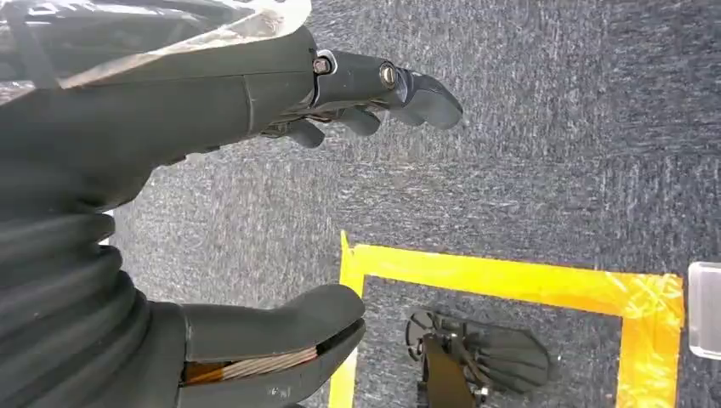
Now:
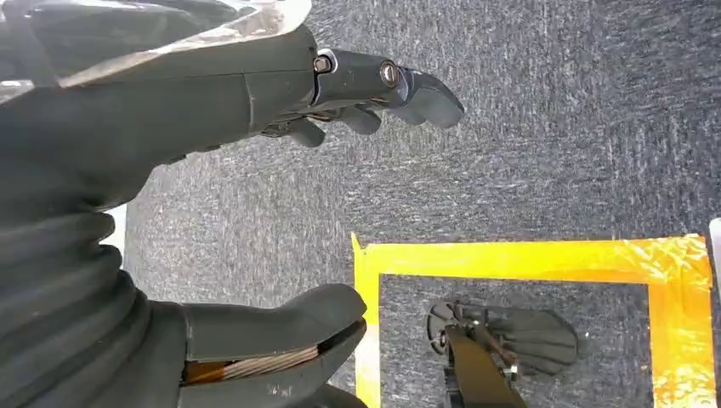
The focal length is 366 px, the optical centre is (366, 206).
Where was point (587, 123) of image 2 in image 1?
[584, 152]
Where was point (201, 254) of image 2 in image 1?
[190, 233]
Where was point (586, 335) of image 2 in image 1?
[558, 358]
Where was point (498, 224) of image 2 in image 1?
[487, 241]
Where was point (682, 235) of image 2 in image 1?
[661, 273]
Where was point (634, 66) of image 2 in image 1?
[637, 102]
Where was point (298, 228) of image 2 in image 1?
[288, 219]
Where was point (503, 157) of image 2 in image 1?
[499, 175]
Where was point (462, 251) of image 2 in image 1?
[448, 262]
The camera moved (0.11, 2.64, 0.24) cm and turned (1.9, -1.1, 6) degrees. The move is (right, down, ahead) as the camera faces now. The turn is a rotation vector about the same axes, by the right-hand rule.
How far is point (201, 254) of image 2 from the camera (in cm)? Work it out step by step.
Same point in image 1: (190, 233)
Lens distortion: small
With the camera's turn undone = (190, 233) rotated by (-1.9, 1.1, -6) degrees = (202, 263)
Shift in y = 263 - 254 = 9 px, too small to triangulate
Estimated depth ≈ 109.7 cm
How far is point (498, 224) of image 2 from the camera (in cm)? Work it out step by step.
Same point in image 1: (487, 241)
Lens distortion: small
With the camera's turn undone = (487, 241) rotated by (-1.9, 1.1, -6) degrees = (499, 240)
Shift in y = 240 - 224 = 16 px
Pixels from centre = 240 - 206 = 34 px
Depth = (focal length * move down - pixels from centre * move ahead) / shift = (366 * 2.64 - 34 * 0.24) / 16 = (966.24 - 8.16) / 16 = 958.08 / 16 = 59.9 cm
